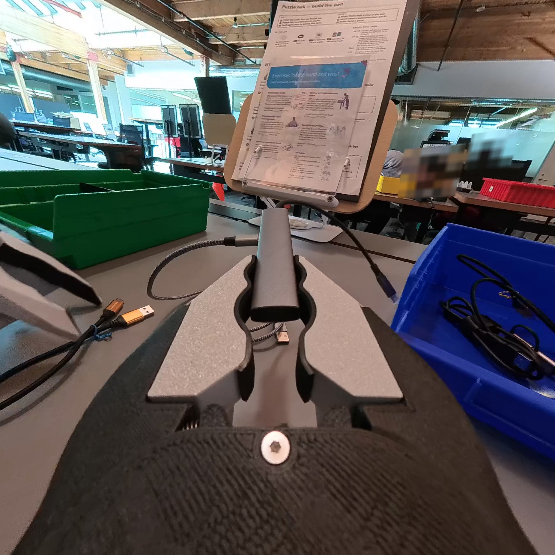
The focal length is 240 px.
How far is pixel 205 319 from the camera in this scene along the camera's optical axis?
87 millimetres

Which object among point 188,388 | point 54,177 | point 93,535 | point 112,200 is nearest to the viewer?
point 93,535

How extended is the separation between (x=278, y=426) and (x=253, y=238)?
0.136m

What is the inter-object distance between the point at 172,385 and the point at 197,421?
1.2 centimetres

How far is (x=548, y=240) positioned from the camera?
3.086 m

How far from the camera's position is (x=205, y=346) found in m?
0.076

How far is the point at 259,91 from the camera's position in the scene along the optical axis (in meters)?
0.554

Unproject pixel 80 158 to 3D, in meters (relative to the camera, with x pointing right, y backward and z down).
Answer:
(-3.244, -3.954, -1.949)

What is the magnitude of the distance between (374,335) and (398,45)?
656mm

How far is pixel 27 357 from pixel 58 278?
0.077 m

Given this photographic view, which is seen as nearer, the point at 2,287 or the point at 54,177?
the point at 2,287

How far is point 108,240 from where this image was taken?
352 mm

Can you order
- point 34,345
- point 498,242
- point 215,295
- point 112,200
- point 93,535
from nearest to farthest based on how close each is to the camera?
point 93,535
point 215,295
point 34,345
point 112,200
point 498,242

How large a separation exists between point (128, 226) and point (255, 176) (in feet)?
0.919

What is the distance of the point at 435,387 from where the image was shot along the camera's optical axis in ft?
0.215

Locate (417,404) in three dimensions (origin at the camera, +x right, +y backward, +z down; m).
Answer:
(0.036, -0.061, 0.032)

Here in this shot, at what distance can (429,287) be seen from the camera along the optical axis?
0.404 meters

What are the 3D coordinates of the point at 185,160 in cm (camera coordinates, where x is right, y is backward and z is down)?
(-84.6, -220.7, -107.0)

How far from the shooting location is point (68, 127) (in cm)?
346.5

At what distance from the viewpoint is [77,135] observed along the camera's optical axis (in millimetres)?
3942

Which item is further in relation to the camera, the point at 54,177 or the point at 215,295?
the point at 54,177

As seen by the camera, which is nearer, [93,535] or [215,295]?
[93,535]

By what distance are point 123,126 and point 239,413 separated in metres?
4.874
